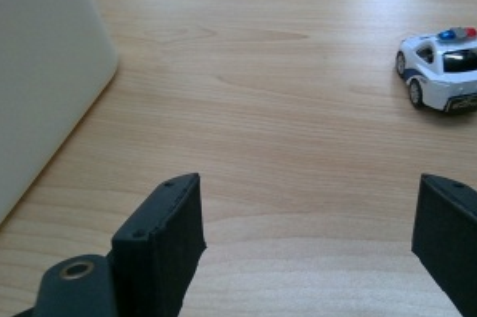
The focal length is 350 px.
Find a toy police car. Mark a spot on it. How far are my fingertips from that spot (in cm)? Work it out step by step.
Where the fingertips would meet: at (305, 197), depth ≈ 11.2 cm
Toy police car: at (447, 69), depth ≈ 18.6 cm
Forward = object depth - fingertip depth = 18.6 - 11.2 = 7.4 cm
Right of the fingertips ≈ 8.2 cm
Down from the fingertips ≈ -6.4 cm
Total distance = sqrt(forward^2 + right^2 + down^2) = sqrt(7.4^2 + 8.2^2 + (-6.4)^2) = 12.8 cm
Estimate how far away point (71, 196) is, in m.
0.194
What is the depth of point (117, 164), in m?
0.204
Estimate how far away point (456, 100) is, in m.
0.185
